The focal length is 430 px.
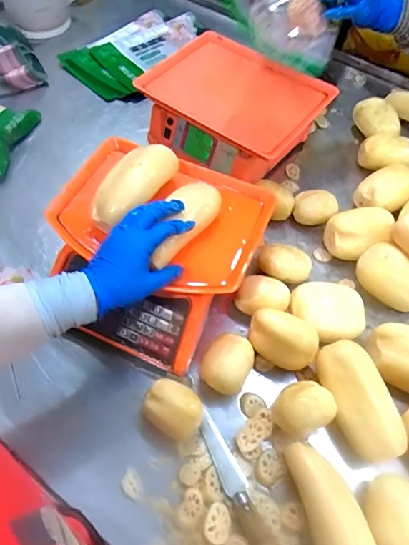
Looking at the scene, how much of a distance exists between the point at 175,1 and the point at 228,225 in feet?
3.186

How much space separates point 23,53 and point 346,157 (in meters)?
0.724

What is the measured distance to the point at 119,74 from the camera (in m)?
0.965

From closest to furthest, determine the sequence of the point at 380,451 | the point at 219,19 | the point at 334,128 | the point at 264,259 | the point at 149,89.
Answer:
the point at 380,451, the point at 264,259, the point at 149,89, the point at 334,128, the point at 219,19

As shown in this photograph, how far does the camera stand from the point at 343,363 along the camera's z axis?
57.6 centimetres

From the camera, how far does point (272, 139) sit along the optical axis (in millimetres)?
833

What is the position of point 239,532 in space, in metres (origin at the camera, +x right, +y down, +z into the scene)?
(0.039, 0.300, 0.504)

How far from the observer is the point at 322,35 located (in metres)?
0.726

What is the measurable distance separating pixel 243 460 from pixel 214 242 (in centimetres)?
28.7

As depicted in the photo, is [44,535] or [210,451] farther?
[210,451]

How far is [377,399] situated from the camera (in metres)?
0.550

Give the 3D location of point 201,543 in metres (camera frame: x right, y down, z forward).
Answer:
(-0.003, 0.304, 0.489)

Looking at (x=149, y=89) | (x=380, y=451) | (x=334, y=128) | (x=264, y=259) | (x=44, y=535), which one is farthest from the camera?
(x=334, y=128)

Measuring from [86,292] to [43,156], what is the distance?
49.9 centimetres

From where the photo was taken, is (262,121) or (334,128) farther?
(334,128)

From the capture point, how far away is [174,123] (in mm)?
780

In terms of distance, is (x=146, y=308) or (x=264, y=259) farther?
(x=264, y=259)

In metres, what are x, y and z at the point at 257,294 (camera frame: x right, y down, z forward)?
(0.077, 0.031, 0.628)

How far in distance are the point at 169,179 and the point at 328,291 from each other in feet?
0.937

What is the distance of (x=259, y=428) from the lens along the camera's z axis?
55.9cm

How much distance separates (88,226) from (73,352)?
7.25 inches

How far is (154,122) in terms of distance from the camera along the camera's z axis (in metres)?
0.795

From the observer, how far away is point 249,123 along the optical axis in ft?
2.701
